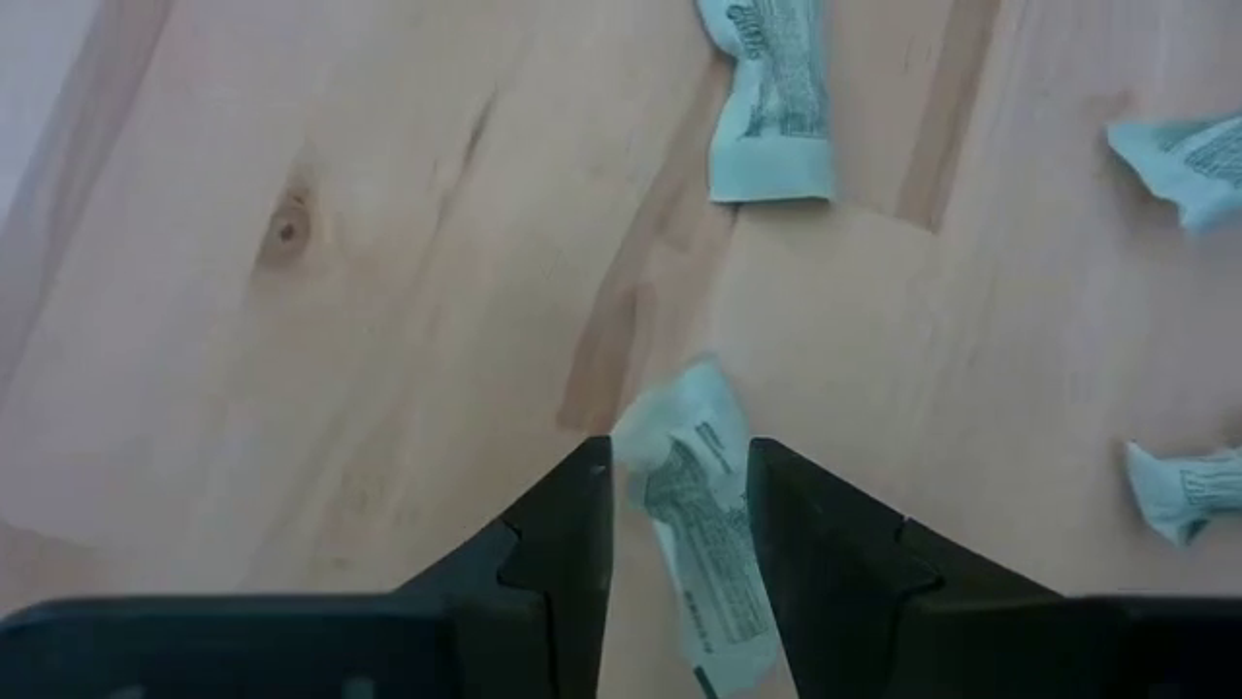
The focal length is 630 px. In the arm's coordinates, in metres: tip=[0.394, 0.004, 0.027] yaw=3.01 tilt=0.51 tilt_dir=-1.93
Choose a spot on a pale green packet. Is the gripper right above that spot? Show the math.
Pale green packet: pixel (693, 509)
Where the gripper would land: (669, 463)
Offset right in the image ≈ 0.005 m
Offset up in the image ≈ -0.008 m
Image right, in the arm's axes = (cos(yaw), sin(yaw)) = (cos(3.01), sin(3.01)) = (-0.991, 0.131)
Image up, in the arm's axes = (-sin(yaw), cos(yaw)) = (-0.131, -0.991)
Move = offset right × image right + offset up × image up = 0.005 × (-0.991, 0.131) + (-0.008) × (-0.131, -0.991) = (-0.004, 0.009) m
Goal = tip + move = (0.394, 0.004) + (-0.004, 0.009) = (0.390, 0.013) m
Distance to move = √((-0.004)² + 0.009²) = 0.010 m
Lined up (within 0.02 m)? 0.010 < 0.02, so yes
